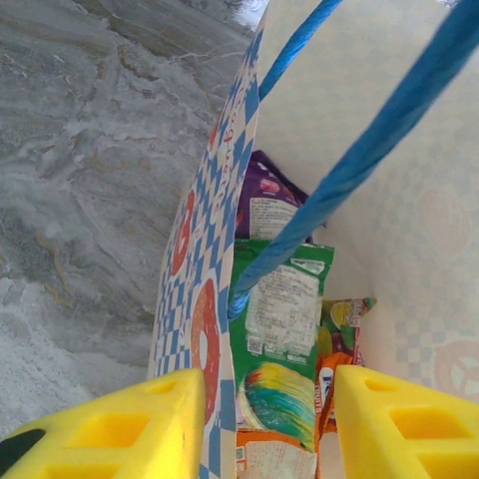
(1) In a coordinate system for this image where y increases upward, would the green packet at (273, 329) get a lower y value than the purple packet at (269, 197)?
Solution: yes
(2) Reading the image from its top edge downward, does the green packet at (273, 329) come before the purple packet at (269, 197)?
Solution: no
